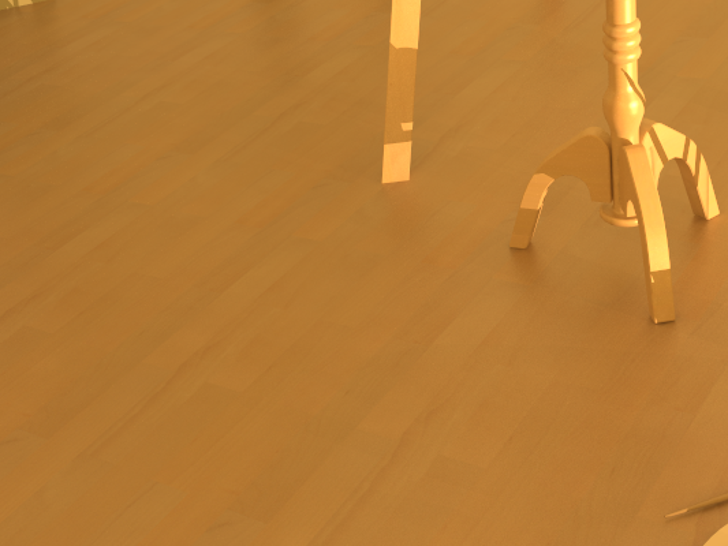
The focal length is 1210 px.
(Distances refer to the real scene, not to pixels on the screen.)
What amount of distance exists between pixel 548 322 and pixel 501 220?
32 cm

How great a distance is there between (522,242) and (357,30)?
3.72ft

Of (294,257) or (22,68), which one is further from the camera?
(22,68)

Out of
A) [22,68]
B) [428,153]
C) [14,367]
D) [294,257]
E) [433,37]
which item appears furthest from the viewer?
[22,68]

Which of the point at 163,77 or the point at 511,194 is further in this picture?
the point at 163,77

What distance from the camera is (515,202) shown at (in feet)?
6.88

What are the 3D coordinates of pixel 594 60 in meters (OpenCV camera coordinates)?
(0.49, -0.45, 2.57)

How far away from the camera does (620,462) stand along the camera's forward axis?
1.51m

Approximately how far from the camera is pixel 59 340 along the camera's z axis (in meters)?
1.91

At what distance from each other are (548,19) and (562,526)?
1.64 m

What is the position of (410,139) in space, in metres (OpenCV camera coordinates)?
(0.08, -0.24, 2.19)

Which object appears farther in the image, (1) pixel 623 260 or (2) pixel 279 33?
(2) pixel 279 33

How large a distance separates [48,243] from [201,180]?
0.32 metres

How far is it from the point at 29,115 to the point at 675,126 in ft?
4.70

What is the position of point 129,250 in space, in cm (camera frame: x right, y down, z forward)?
(-42, -4, 214)

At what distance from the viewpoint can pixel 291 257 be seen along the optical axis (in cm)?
204

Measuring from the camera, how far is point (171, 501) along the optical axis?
1.55 m

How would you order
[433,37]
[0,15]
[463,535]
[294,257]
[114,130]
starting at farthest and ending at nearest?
1. [0,15]
2. [433,37]
3. [114,130]
4. [294,257]
5. [463,535]

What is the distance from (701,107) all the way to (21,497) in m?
1.44

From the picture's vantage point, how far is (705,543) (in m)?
1.38

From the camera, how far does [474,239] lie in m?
2.01

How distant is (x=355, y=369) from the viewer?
5.73 ft

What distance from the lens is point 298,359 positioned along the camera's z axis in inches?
70.3
